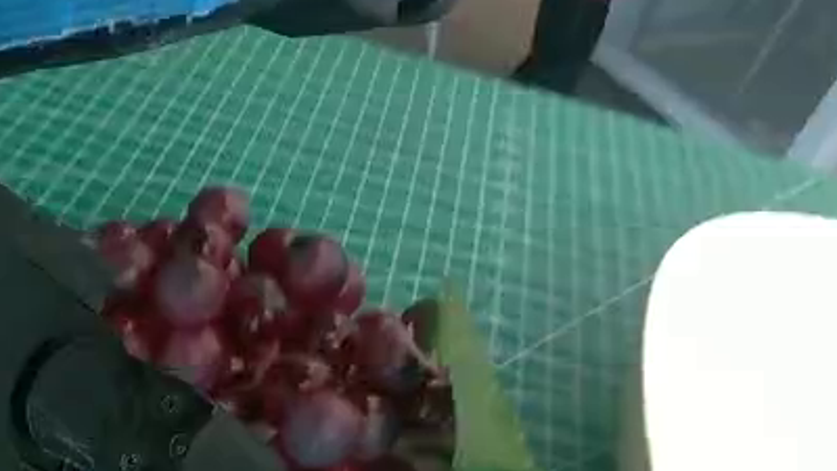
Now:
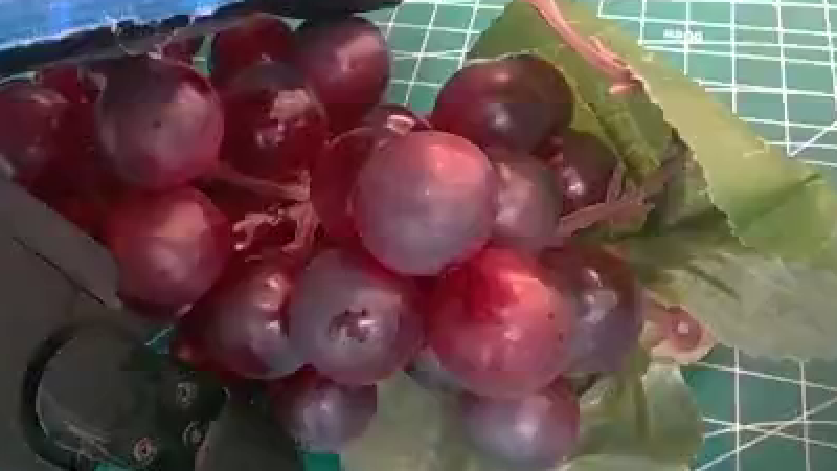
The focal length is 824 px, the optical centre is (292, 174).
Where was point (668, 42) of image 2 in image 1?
[487, 278]
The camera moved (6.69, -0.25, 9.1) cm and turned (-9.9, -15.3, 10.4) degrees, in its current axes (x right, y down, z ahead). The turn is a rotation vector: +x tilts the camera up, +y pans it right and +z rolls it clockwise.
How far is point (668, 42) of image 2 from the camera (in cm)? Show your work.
Same point in image 1: (487, 278)
Lens distortion: small
Corrected for the turn = (487, 278) rotated by (9.9, 15.3, -10.4) degrees = (744, 76)
Shift in x = 744 − 668 = 76 px
Pixels from centre = 744 − 292 = 452 px
Depth = (focal length × move right − pixels from centre × move ahead) ÷ shift = (824 × 6.69 − 452 × 9.1) ÷ 76 = (5512.56 − 4113.2) ÷ 76 = 1399.36 ÷ 76 = 18.4 cm
